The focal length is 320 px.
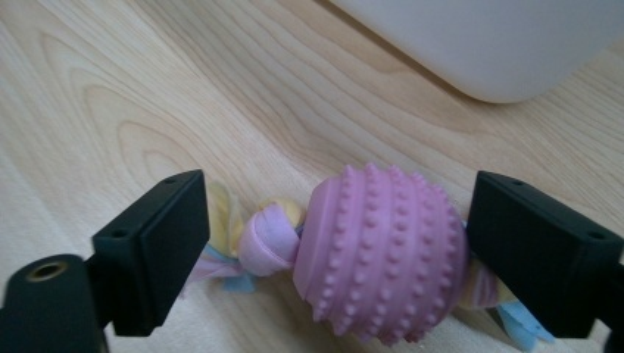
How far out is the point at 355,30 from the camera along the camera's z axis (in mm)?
181

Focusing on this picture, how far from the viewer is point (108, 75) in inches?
6.42

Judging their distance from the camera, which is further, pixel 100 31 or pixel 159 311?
pixel 100 31

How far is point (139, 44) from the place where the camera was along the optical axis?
0.171m

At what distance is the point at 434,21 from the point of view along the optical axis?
0.139 meters

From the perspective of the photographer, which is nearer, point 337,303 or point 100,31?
point 337,303

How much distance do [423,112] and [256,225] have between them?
109 mm

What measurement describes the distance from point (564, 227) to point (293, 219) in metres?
0.062

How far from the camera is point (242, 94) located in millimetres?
162

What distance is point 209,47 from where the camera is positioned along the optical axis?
0.172 meters

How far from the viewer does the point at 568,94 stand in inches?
6.75

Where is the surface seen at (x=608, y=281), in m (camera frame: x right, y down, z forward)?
(0.056, 0.020, 0.060)

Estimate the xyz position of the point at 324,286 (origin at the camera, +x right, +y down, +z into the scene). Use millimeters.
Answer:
(4, 30, 87)

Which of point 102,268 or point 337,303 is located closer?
point 102,268

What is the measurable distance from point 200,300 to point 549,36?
164 millimetres

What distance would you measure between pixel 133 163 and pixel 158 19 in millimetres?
88

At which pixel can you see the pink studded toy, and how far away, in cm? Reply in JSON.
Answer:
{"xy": [378, 255], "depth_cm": 8.5}

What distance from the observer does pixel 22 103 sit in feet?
0.509
